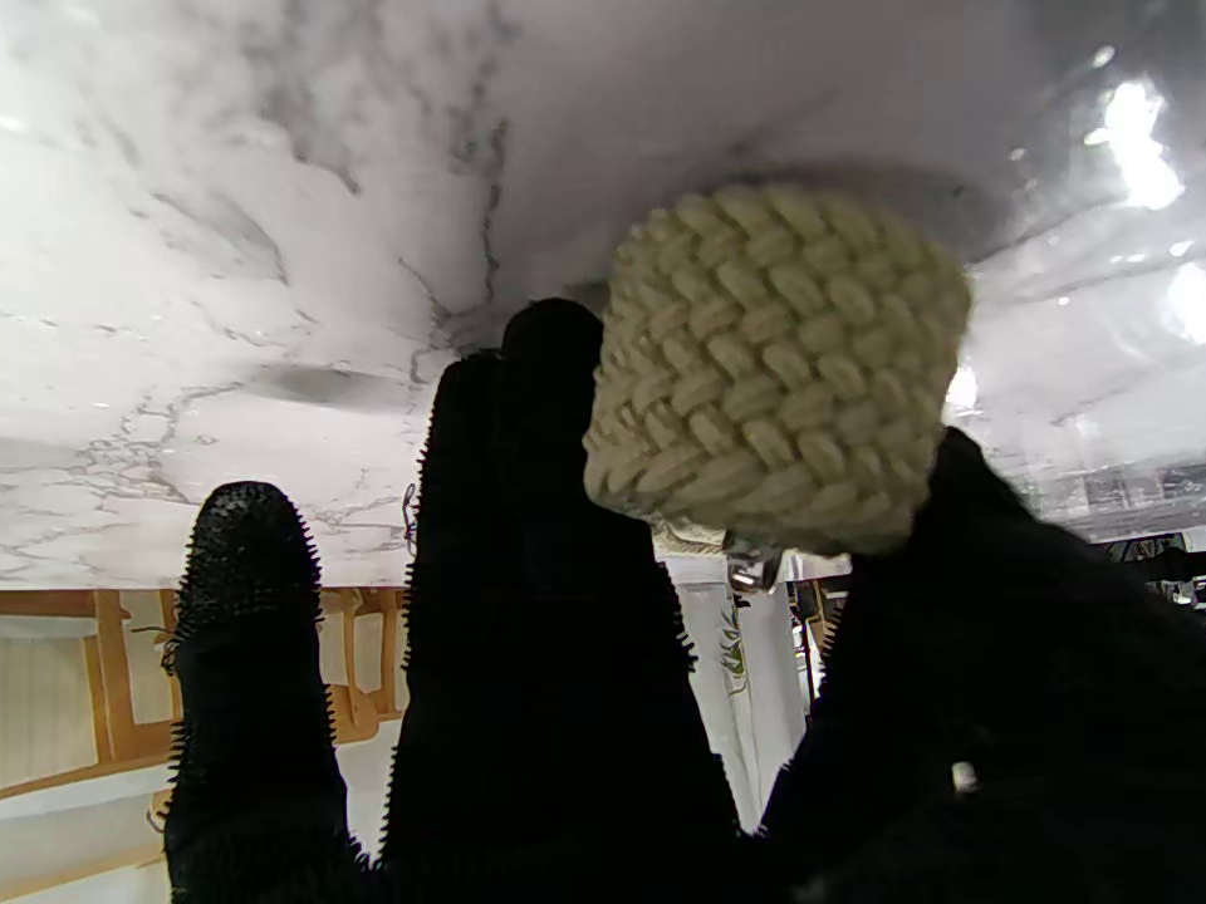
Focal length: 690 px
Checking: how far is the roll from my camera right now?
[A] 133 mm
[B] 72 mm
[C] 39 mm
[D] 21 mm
[B] 72 mm
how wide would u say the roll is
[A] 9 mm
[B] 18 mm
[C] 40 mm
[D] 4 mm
[C] 40 mm
